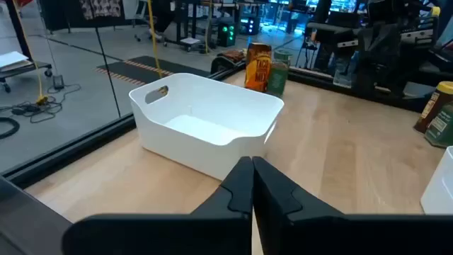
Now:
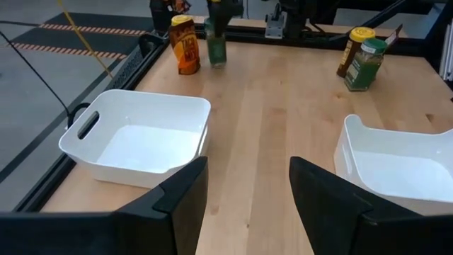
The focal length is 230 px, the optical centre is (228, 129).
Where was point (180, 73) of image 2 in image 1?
hidden
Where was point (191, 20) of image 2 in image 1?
[269, 46]
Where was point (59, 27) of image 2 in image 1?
[137, 64]
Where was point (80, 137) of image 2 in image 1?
[146, 101]
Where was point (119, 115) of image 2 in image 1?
[184, 101]
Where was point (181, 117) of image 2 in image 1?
[245, 115]
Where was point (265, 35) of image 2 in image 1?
[333, 82]
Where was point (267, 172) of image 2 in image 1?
[334, 193]
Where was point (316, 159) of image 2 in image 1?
[396, 197]
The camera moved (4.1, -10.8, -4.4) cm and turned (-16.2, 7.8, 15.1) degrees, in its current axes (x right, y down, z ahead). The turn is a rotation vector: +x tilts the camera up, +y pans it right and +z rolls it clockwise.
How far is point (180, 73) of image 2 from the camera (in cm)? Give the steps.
In image 1: hidden, so can't triangulate
Depth ≈ 57.3 cm
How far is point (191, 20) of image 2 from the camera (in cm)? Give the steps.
In image 1: (269, 46)
Lens distortion: small
Without the rotation = (269, 46) rotated by (16.2, -7.8, -15.1) degrees = (206, -42)
Disparity in y = -42 - 20 = -62 px
Pixels from centre = -42 - 129 = -171 px
Depth = (focal length × move down - pixels from centre × move ahead) / disparity = (230 × (-10.8) - (-171) × (-4.4)) / (-62) = (-2484 - 752.4) / (-62) = -3236.4 / (-62) = 52.2 cm
